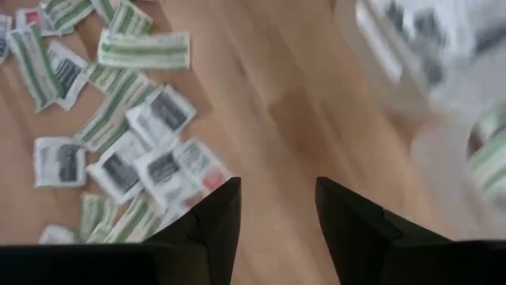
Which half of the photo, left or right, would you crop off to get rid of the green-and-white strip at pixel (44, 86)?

Left.

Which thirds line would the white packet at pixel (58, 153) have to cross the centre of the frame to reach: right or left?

Right.

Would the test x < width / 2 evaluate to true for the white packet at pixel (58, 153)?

Yes.

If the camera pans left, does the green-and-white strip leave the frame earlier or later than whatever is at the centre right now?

Later.

